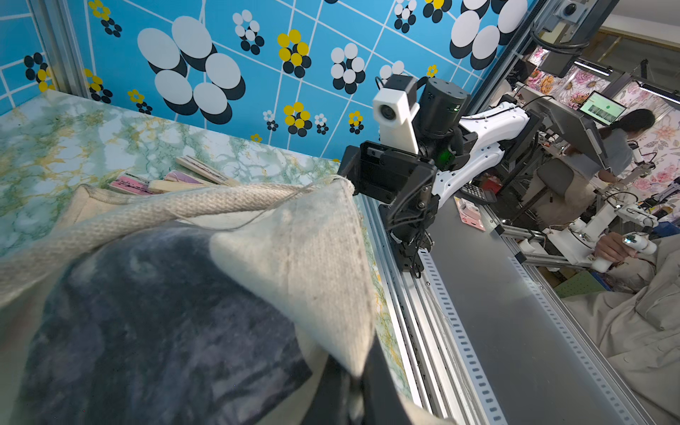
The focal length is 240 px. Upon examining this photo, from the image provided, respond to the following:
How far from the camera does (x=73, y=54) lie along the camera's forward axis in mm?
498

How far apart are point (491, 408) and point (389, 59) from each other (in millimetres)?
734

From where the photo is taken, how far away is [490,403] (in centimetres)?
41.4

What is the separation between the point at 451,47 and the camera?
638 millimetres

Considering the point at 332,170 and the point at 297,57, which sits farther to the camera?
the point at 332,170

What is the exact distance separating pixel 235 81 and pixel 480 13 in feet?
2.08

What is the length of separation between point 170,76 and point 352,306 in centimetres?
72.3

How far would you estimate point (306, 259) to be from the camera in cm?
7.8

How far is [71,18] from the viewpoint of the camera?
47.2 centimetres

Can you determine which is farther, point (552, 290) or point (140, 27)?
point (552, 290)

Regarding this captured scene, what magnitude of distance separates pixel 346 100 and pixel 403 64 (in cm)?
17.5

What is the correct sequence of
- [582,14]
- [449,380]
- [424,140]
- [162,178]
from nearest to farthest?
1. [424,140]
2. [449,380]
3. [162,178]
4. [582,14]

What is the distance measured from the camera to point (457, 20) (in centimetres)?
59.9

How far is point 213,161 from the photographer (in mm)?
559

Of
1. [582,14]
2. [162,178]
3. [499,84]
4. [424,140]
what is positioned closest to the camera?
[424,140]

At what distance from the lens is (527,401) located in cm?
44.4

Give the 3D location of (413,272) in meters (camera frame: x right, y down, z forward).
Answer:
(0.144, 0.154, 0.542)

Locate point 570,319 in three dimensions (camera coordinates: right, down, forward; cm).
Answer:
(62.1, 31.6, 66.9)

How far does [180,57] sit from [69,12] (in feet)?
0.60

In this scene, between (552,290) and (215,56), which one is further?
(552,290)

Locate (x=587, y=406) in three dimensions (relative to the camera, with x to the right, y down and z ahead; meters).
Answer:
(0.486, 0.399, 0.487)

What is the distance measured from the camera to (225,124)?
660 mm

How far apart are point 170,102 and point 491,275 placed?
0.96 meters
